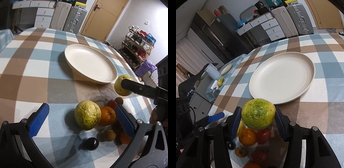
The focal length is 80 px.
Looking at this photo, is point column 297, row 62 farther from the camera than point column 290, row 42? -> no
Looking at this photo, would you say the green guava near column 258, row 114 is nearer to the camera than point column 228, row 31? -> yes
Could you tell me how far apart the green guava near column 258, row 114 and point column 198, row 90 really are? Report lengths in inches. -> ~52 inches
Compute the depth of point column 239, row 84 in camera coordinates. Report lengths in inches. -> ~13 inches
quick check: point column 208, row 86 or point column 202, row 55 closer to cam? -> point column 208, row 86
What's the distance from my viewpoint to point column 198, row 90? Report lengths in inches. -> ~38 inches
